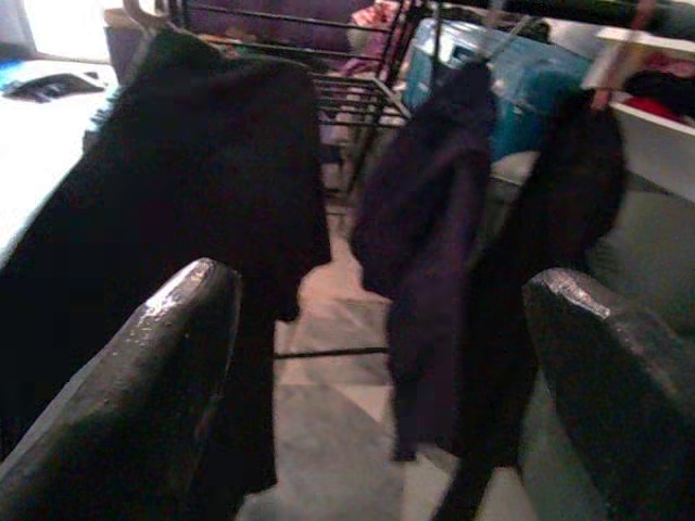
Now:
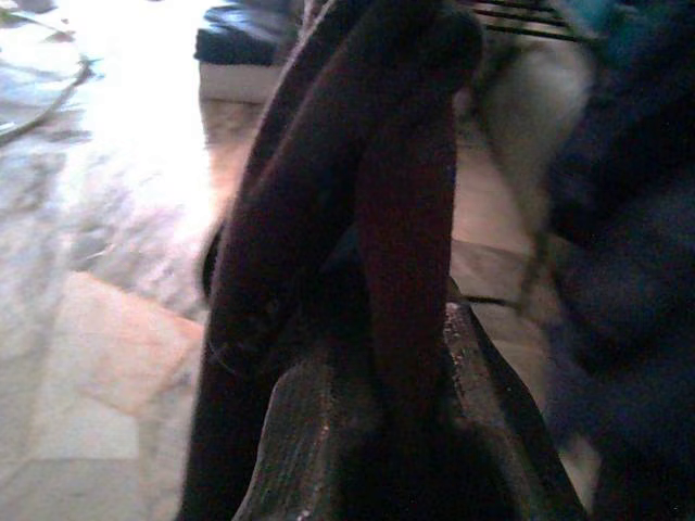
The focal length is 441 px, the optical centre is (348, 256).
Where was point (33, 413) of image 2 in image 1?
out of view
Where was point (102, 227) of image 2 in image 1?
out of view
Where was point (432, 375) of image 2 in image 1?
on the gripper
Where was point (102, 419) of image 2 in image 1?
out of view
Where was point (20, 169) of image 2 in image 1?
out of view
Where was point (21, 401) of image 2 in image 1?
out of view
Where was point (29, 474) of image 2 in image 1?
out of view
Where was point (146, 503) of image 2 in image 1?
out of view
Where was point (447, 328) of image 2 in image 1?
on the gripper
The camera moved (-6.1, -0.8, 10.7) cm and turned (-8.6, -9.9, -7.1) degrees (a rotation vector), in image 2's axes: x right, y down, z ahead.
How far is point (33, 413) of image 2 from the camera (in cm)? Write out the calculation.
In image 1: out of view, so can't triangulate
Depth: about 74.3 cm
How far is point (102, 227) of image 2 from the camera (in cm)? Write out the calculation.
In image 1: out of view, so can't triangulate
Depth: about 102.8 cm
